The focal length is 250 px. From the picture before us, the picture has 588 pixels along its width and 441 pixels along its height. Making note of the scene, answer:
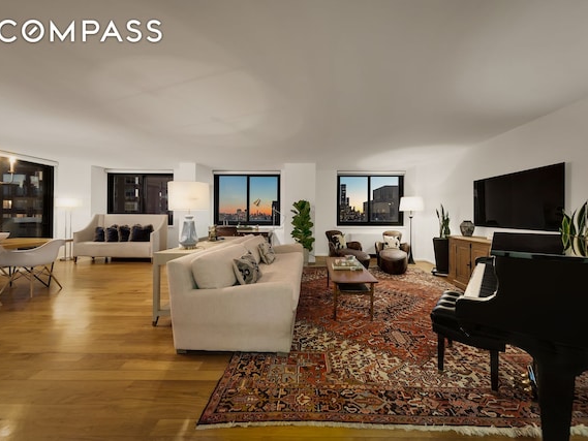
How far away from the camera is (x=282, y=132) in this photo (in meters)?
4.03

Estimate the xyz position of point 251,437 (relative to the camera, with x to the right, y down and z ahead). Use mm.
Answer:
(-223, 1175, 1383)

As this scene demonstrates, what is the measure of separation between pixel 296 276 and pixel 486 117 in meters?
3.22

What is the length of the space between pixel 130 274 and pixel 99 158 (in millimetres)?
3032

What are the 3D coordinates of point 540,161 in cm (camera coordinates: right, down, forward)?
(332, -79, 322)

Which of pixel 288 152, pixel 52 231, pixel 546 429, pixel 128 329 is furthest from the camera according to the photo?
pixel 52 231

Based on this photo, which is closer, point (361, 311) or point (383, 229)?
point (361, 311)

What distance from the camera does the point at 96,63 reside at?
7.53ft

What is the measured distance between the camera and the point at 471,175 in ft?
15.1

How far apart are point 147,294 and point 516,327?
13.9 ft

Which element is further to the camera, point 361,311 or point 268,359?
point 361,311

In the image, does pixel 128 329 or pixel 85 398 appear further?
pixel 128 329

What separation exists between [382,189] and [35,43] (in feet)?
22.8

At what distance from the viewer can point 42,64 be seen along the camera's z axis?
91.8 inches

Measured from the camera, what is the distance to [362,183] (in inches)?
287

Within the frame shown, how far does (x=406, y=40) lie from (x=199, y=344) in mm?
2882

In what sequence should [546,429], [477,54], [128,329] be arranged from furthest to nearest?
[128,329] → [477,54] → [546,429]

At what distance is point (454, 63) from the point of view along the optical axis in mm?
2086

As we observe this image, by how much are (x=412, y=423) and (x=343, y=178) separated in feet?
21.1

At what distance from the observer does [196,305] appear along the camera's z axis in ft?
6.96

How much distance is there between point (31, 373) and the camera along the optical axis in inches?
78.2

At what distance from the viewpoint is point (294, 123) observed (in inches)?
142

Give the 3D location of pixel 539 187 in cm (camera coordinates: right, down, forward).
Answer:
(324, -43, 315)
